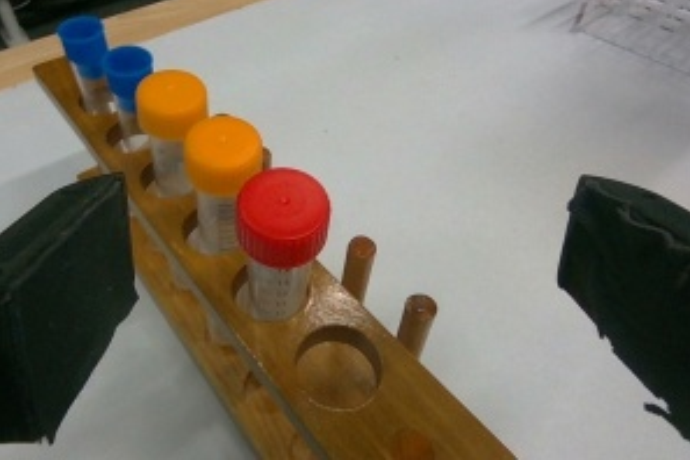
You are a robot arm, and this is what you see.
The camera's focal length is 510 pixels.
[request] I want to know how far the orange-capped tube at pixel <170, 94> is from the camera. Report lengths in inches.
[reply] roughly 5.9 inches
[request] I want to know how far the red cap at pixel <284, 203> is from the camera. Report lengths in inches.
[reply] roughly 4.3 inches
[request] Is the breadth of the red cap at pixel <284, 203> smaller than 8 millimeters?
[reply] no
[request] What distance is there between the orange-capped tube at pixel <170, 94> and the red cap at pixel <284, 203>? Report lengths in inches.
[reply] roughly 2.4 inches
